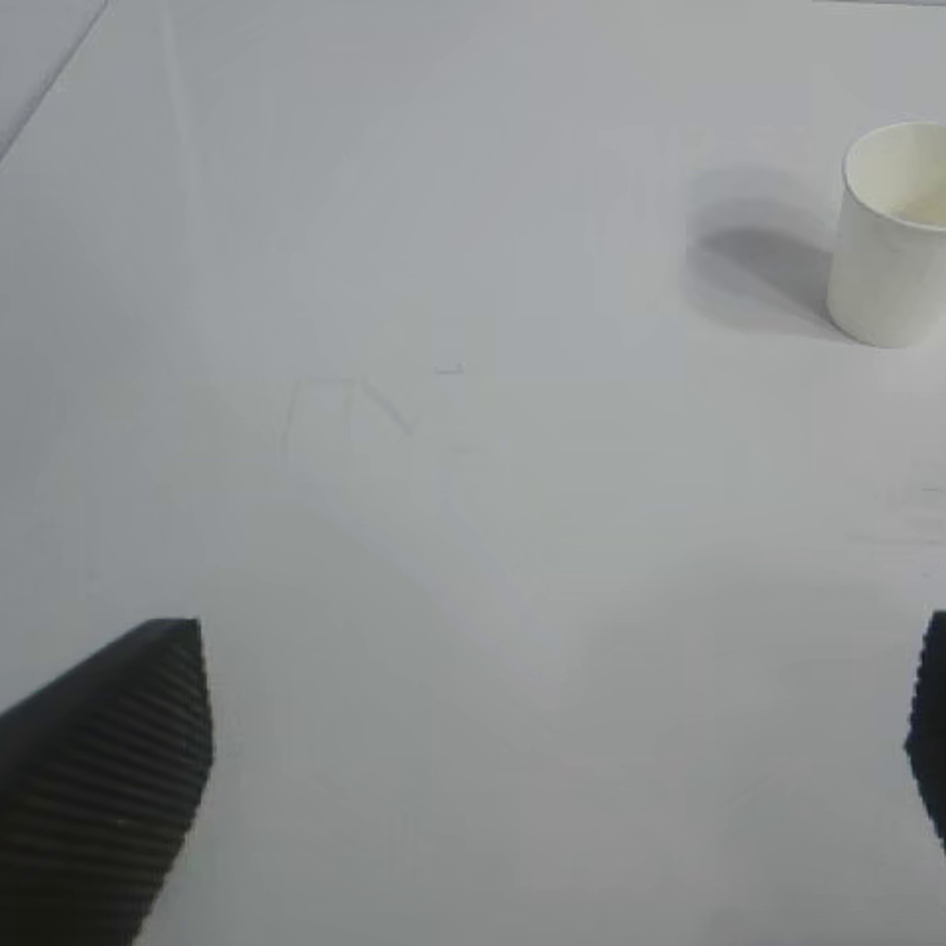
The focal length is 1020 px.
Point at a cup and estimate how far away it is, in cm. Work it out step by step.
Location: (929, 186)
Endpoints: (911, 344), (938, 125)
Span in pixels = √((938 − 911)² + (344 − 125)²) = 221 px
Real span ≈ 9.9 cm
Distance from the camera = focal length × real span ÷ span in pixels = 1020 × 9.9 ÷ 221 = 45.7 cm
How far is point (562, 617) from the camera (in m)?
0.404
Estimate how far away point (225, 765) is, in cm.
36.8
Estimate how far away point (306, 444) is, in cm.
45.4
